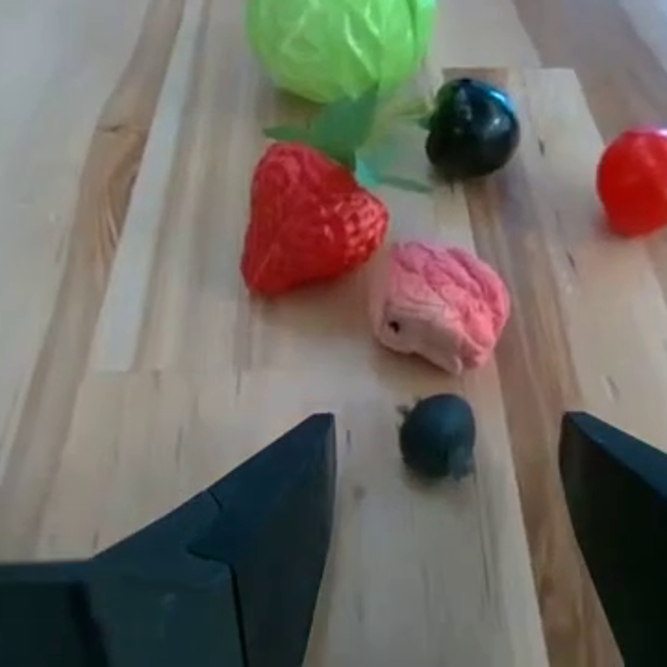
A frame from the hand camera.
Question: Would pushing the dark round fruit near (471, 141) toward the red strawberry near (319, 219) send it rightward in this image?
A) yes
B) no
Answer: B)

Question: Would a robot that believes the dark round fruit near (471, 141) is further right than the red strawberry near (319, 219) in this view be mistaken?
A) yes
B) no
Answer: B)

